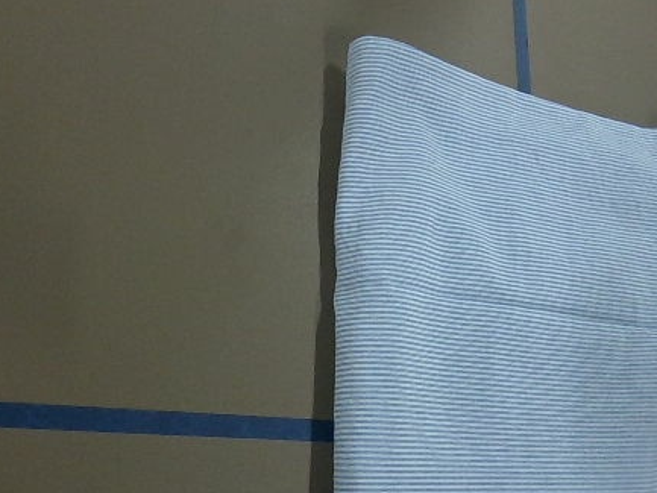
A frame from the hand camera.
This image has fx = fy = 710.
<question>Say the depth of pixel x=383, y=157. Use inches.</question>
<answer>around 14.5 inches</answer>
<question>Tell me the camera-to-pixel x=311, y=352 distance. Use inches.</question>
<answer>around 13.1 inches</answer>
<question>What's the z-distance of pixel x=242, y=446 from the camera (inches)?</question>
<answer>around 12.1 inches</answer>
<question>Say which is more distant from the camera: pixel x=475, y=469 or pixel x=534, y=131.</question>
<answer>pixel x=534, y=131</answer>
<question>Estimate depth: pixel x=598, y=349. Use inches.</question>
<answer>around 15.5 inches</answer>
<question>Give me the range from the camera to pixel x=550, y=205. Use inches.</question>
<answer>around 16.1 inches</answer>
